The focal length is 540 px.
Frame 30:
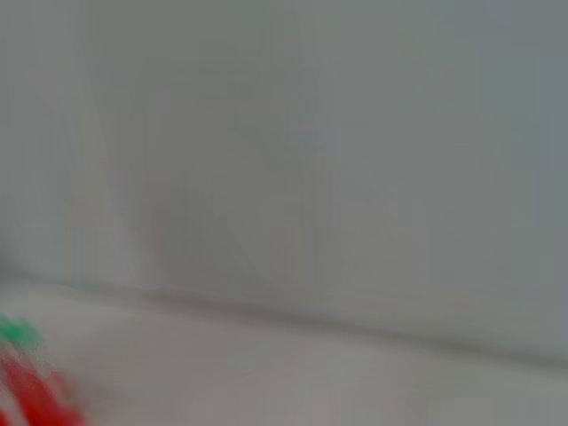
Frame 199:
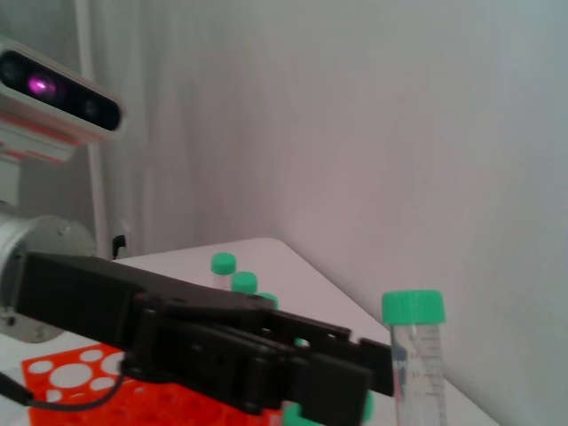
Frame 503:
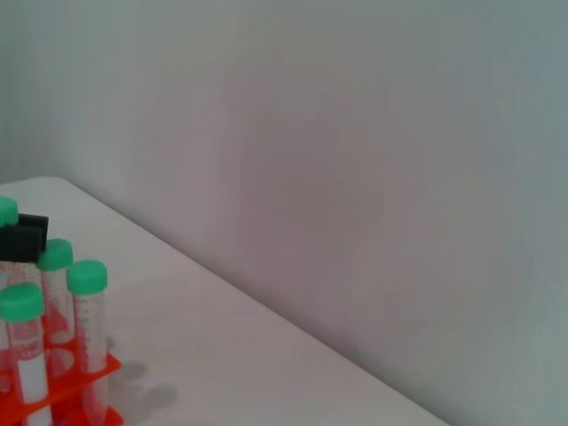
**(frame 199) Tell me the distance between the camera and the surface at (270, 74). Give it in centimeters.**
The surface at (270, 74) has a depth from the camera of 78.4 centimetres.

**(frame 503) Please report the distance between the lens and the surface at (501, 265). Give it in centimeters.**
From the lens, the surface at (501, 265) is about 42.3 centimetres away.

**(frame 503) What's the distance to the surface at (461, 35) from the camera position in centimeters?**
The surface at (461, 35) is at a depth of 39.7 centimetres.

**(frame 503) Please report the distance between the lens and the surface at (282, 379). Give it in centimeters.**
From the lens, the surface at (282, 379) is about 51.0 centimetres away.

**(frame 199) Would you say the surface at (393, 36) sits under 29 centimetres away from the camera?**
no

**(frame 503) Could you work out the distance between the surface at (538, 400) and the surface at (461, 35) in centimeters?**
The 3D distance between the surface at (538, 400) and the surface at (461, 35) comes to 29.3 centimetres.

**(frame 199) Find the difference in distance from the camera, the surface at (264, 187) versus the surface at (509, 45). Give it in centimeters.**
The camera's distance to the surface at (264, 187) is greater than its distance to the surface at (509, 45) by 39.5 centimetres.

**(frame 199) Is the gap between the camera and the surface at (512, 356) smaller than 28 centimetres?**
no

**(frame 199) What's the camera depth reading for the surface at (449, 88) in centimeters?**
Seen from the camera, the surface at (449, 88) lies at a depth of 52.0 centimetres.

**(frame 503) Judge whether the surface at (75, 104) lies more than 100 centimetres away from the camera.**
no

